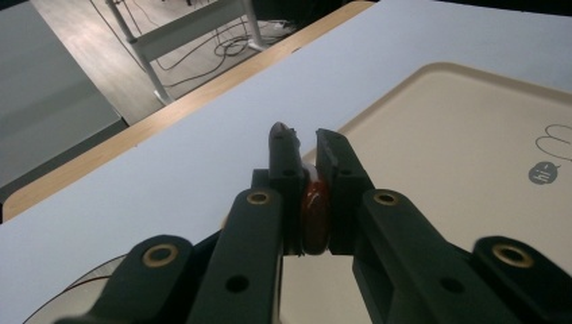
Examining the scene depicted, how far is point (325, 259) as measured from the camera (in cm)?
24.8

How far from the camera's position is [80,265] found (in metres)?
0.300

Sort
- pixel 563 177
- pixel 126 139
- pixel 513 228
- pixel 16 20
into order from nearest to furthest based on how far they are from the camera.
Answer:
pixel 513 228 < pixel 563 177 < pixel 126 139 < pixel 16 20

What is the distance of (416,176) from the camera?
0.944 ft

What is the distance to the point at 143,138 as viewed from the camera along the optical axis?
46.8cm

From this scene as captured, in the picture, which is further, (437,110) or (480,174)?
(437,110)

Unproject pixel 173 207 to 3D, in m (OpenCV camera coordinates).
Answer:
(-0.126, 0.052, 0.330)

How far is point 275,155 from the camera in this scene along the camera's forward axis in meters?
0.098

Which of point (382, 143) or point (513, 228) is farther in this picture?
point (382, 143)

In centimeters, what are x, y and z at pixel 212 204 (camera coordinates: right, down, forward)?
(-7.9, 4.7, 32.1)

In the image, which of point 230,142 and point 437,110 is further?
point 230,142

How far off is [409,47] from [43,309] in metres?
0.525

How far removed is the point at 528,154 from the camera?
27.9 centimetres

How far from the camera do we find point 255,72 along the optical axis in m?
0.551

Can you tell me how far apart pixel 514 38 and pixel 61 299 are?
0.600m

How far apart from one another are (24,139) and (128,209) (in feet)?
4.895

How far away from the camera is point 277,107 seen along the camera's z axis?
1.384ft

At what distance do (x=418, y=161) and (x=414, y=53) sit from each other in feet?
0.750

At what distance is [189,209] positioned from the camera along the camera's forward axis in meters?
0.322

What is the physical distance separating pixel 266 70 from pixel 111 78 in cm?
225.1

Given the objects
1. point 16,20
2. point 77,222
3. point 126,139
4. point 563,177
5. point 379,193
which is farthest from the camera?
point 16,20

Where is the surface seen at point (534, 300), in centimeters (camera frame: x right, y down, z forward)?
(4.3, 2.4, 5.0)

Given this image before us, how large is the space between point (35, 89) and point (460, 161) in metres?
1.707
